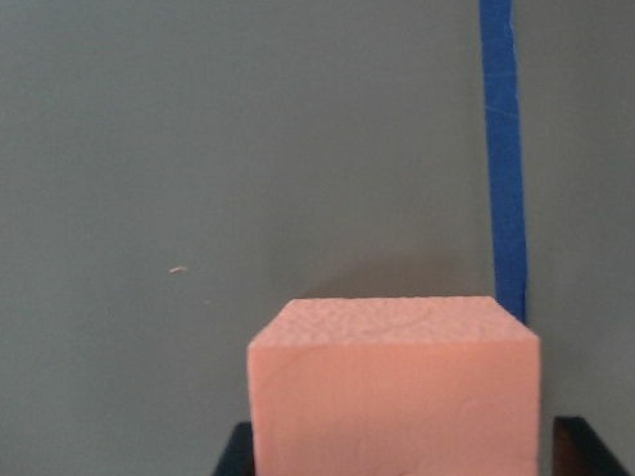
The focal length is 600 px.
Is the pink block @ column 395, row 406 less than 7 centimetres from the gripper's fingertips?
yes
